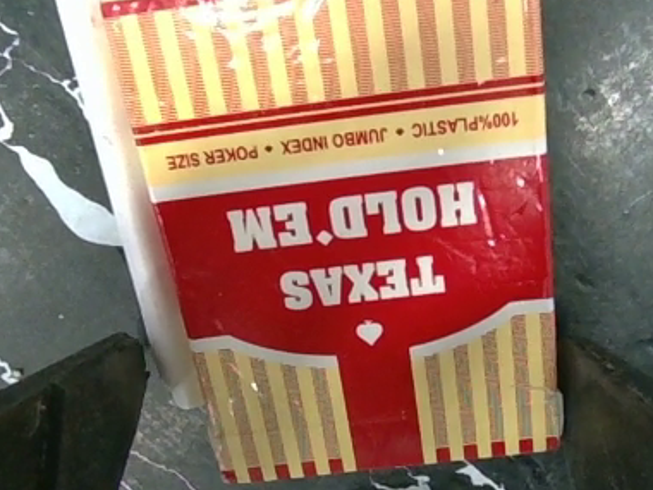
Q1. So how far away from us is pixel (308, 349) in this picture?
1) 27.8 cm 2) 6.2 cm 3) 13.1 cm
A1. 3) 13.1 cm

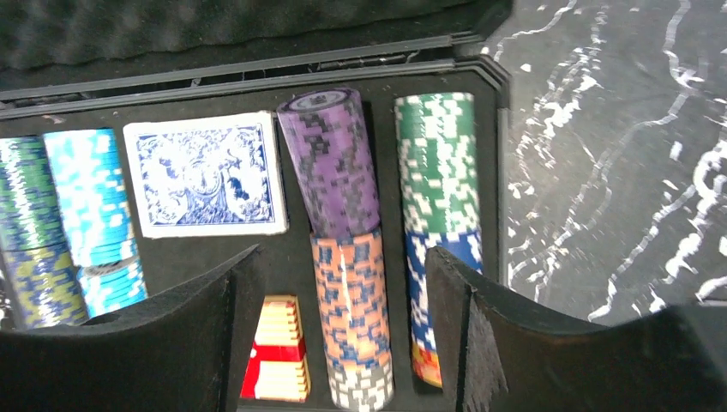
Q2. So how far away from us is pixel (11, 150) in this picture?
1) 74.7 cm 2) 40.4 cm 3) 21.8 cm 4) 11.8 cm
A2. 3) 21.8 cm

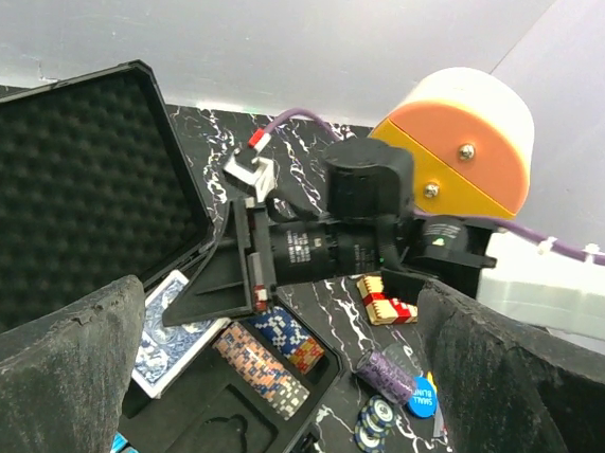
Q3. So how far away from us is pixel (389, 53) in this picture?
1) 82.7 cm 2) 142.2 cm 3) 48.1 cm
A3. 1) 82.7 cm

